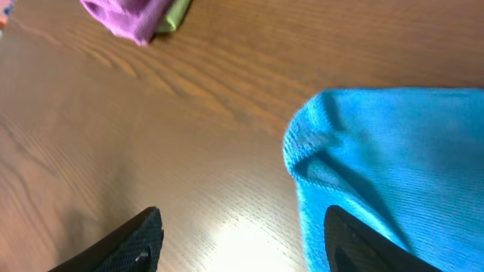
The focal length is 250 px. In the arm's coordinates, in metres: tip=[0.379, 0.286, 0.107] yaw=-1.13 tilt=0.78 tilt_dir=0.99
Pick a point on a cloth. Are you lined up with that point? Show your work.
Cloth: at (383, 146)
Where the gripper would land if it went straight down: (306, 206)
Error right in the picture ≈ 0.058 m
Error up in the picture ≈ 0.044 m
Picture right, in the arm's axes = (cos(yaw), sin(yaw)) = (cos(-1.13), sin(-1.13)) = (0.427, -0.904)
Picture up, in the arm's axes = (-sin(yaw), cos(yaw)) = (0.904, 0.427)
Move = error right × picture right + error up × picture up = 0.058 × (0.427, -0.904) + 0.044 × (0.904, 0.427) = (0.065, -0.034) m
Target = tip + move = (0.379, 0.286) + (0.065, -0.034) = (0.444, 0.252) m
Distance to move = √(0.065² + (-0.034)²) = 0.073 m
Lined up (within 0.02 m)? 0.073 ≥ 0.02, so no
